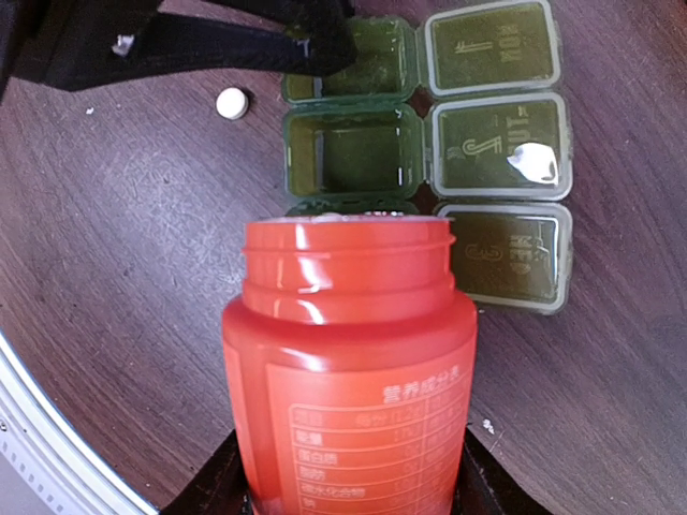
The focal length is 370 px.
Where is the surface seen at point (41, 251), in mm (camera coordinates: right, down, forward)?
(-158, -2, 141)

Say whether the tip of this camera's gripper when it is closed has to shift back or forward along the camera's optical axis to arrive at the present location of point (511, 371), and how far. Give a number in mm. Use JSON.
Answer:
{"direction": "forward", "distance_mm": 37}

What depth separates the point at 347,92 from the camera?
4.12 inches

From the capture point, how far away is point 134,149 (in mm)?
129

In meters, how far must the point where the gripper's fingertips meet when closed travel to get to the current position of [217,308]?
0.08

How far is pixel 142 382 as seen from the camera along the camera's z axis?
0.14m

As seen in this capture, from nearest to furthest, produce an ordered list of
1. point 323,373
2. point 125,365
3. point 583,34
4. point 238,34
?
1. point 323,373
2. point 238,34
3. point 583,34
4. point 125,365

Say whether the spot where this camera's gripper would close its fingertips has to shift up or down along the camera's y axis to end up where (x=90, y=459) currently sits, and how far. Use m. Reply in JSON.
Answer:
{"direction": "down", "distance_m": 0.071}

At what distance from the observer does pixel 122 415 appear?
5.89 inches

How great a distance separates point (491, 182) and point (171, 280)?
12.2cm

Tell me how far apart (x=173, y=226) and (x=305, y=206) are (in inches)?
2.29

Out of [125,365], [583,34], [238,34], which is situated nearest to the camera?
[238,34]

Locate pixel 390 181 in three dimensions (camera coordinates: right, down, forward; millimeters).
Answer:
(12, -22, 108)

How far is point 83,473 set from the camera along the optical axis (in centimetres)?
16.3

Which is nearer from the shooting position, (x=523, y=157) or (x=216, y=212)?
(x=523, y=157)

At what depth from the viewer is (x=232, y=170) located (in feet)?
0.42

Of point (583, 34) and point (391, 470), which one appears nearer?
point (391, 470)

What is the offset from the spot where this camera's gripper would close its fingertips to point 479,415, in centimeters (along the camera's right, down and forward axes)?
(5.2, 1.1, 4.1)

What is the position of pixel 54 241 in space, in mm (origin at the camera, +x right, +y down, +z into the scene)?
(-146, -6, 139)

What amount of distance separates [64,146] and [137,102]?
49 mm

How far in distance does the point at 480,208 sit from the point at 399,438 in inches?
2.58

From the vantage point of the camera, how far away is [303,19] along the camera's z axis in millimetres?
75

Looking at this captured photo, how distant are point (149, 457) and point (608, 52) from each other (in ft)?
0.94

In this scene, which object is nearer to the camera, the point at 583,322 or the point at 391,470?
the point at 391,470

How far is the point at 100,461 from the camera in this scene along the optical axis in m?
0.16

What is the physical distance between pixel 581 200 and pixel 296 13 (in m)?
0.12

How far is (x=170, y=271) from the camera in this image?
0.442ft
